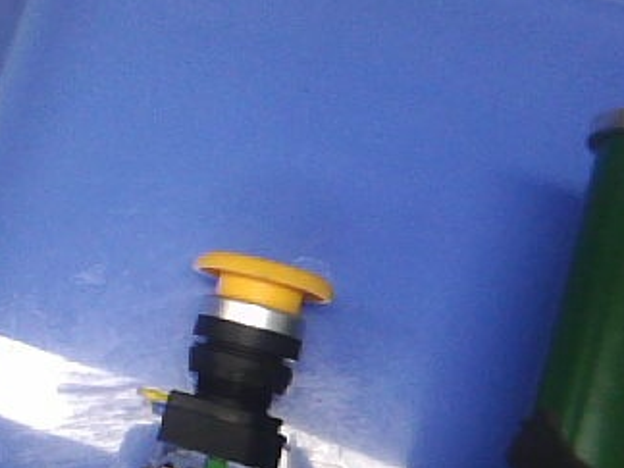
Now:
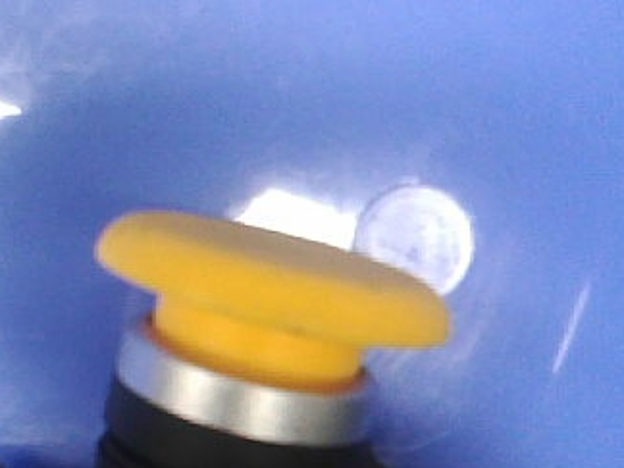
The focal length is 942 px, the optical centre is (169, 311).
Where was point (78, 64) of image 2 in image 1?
[164, 209]
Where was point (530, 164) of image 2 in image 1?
[365, 251]
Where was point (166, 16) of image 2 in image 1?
[202, 190]
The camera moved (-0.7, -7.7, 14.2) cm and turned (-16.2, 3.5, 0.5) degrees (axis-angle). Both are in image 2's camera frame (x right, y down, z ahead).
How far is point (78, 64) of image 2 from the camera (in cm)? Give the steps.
Match in image 1: (164, 209)
Lens distortion: small
Corrected for the turn = (164, 209) rotated by (16.2, -3.5, -0.5) degrees = (101, -77)
Disparity in y = -77 - 64 = -141 px
Pixels from centre = -77 - 311 = -388 px
Depth = (focal length · move down - pixels from centre · move ahead) / disparity = (942 · (-7.7) - (-388) · 14.2) / (-141) = (-7253.4 - (-5509.6)) / (-141) = -1743.8 / (-141) = 12.4 cm
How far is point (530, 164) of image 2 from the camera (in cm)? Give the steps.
Match in image 1: (365, 251)
Lens distortion: small
Corrected for the turn = (365, 251) rotated by (16.2, -3.5, -0.5) degrees = (314, -28)
Disparity in x = 314 - 530 = -216 px
Pixels from centre = 314 - 169 = 145 px
Depth = (focal length · move right - pixels from centre · move ahead) / disparity = (942 · (-0.7) - 145 · 14.2) / (-216) = (-659.4 - 2059) / (-216) = -2718.4 / (-216) = 12.6 cm
